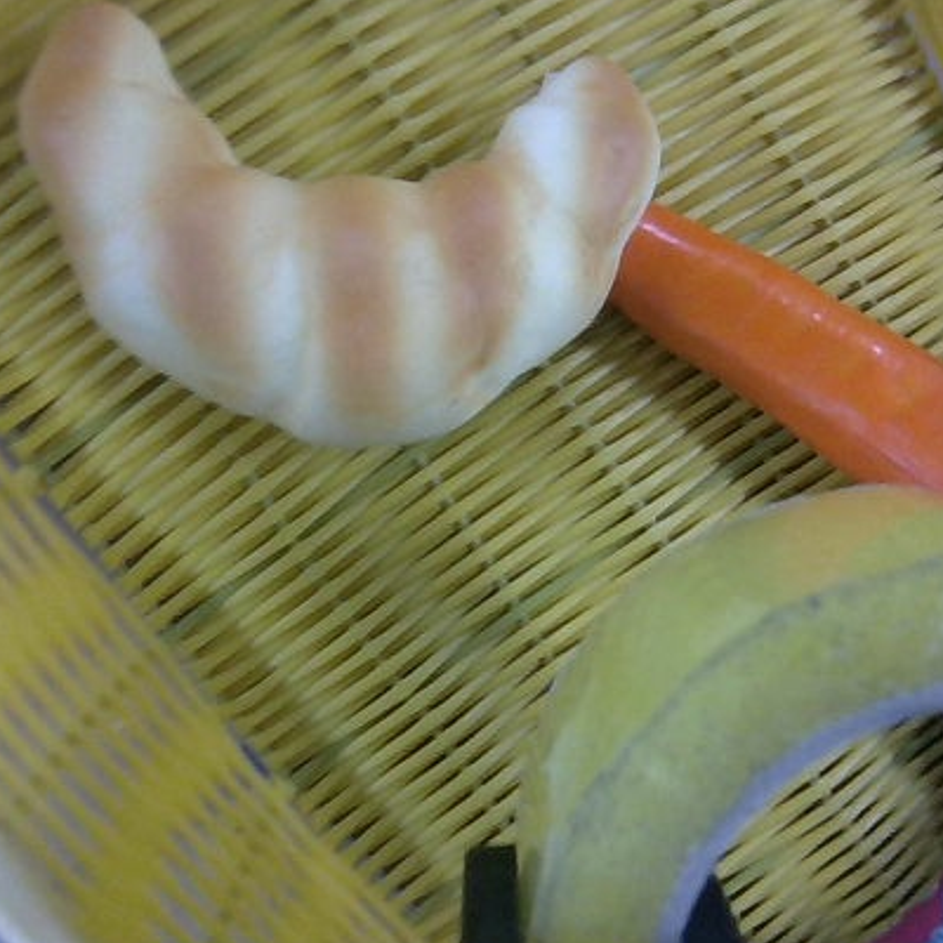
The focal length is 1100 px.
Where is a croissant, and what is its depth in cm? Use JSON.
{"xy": [314, 239], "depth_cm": 19.2}
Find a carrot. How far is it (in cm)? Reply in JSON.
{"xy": [854, 378], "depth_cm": 23.1}
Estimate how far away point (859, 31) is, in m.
0.249
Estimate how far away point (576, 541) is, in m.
0.256
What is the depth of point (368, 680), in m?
0.250
